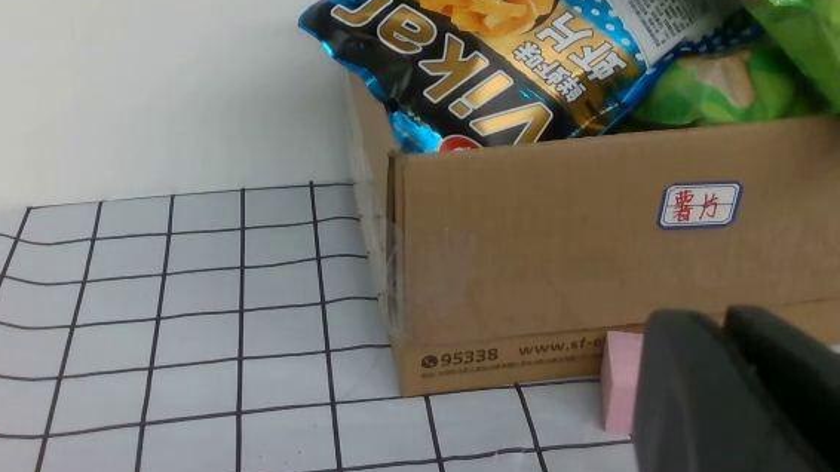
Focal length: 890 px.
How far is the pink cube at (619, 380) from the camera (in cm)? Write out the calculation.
Physical size ≈ 4.9 cm
Edge pixels: (613, 431), (625, 333)
Apparent size = √((625 − 613)² + (431 − 333)²) = 99 px
Depth = focal length × physical size / apparent size = 890 × 4.9 / 99 = 44.1 cm
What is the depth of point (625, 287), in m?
0.441
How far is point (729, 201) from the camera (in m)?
0.420
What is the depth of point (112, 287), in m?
0.557
